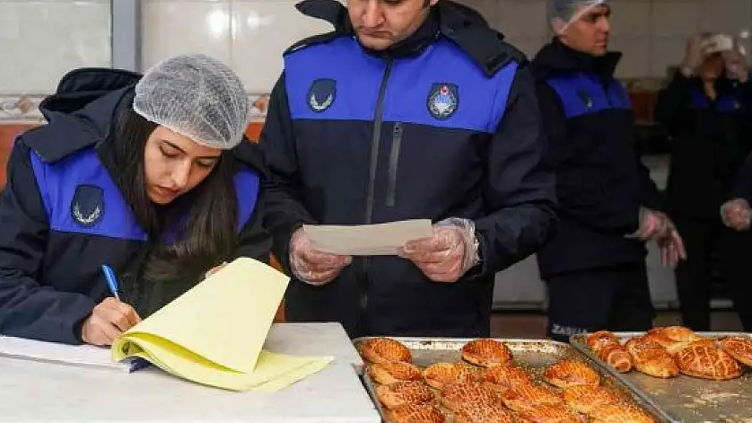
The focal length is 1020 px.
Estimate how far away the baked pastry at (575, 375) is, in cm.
186.4
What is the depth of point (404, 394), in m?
1.701
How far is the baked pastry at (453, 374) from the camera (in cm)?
186.1
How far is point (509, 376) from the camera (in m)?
1.842
